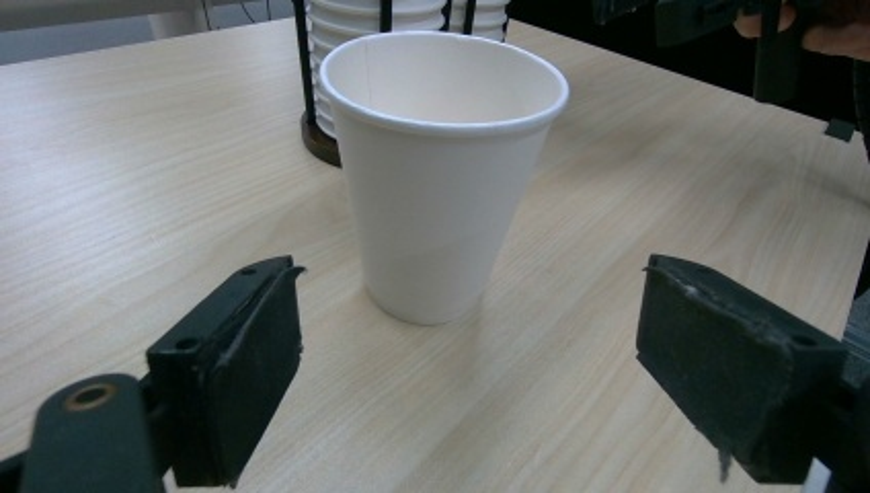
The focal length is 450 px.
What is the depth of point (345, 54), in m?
0.167
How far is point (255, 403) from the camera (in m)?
0.076
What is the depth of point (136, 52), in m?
0.411
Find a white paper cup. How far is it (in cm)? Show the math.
Pixel: (448, 99)
Endpoints: (363, 268), (465, 35)
Size in the image = √((465 − 363)² + (268 − 35)²) = 254 px
True size ≈ 10.9 cm
Depth = focal length × true size ÷ size in the image = 450 × 10.9 ÷ 254 = 19.3 cm
